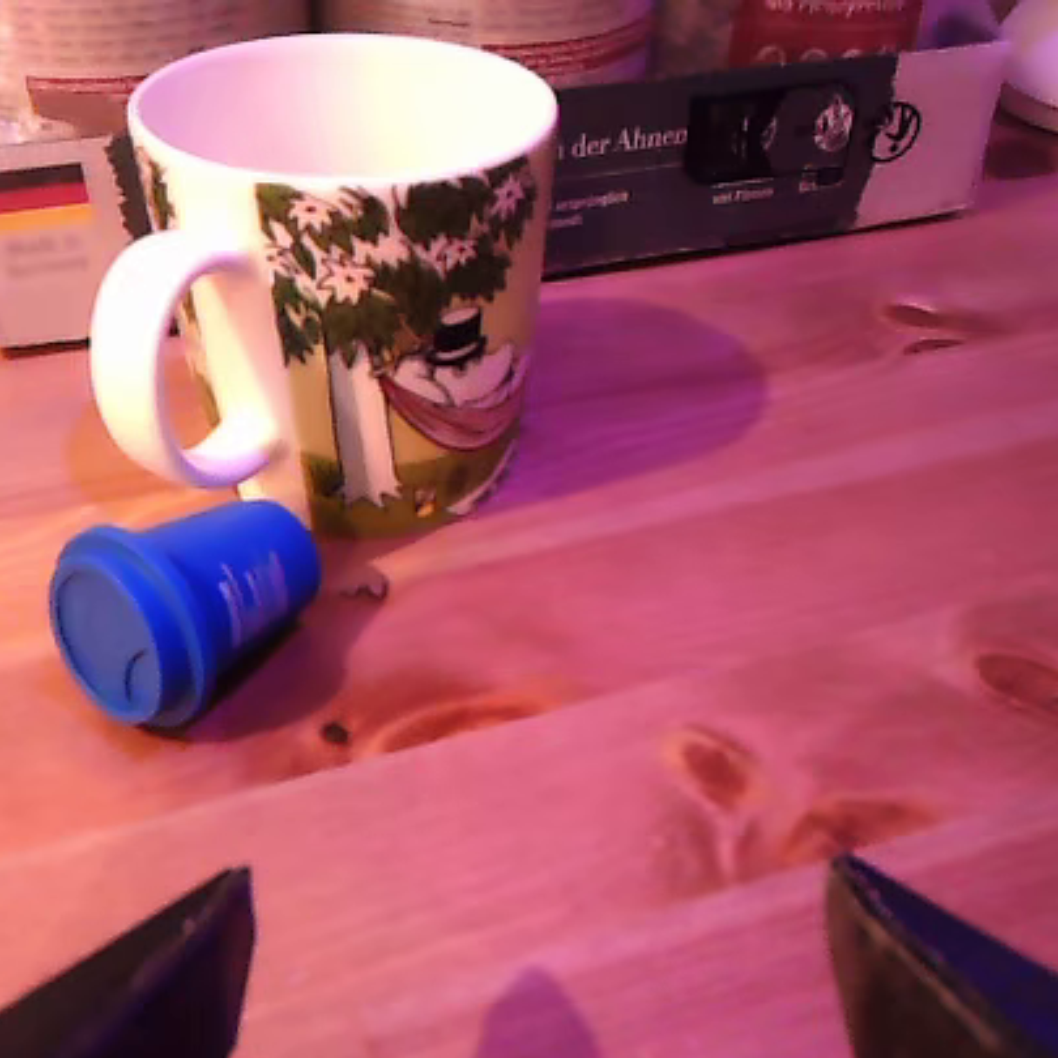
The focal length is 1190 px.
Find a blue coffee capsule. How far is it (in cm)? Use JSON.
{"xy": [155, 607], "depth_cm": 19.5}
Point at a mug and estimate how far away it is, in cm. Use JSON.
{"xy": [348, 184], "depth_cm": 20.0}
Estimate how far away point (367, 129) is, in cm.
26.5
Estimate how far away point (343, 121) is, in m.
0.264
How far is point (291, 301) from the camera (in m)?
0.217
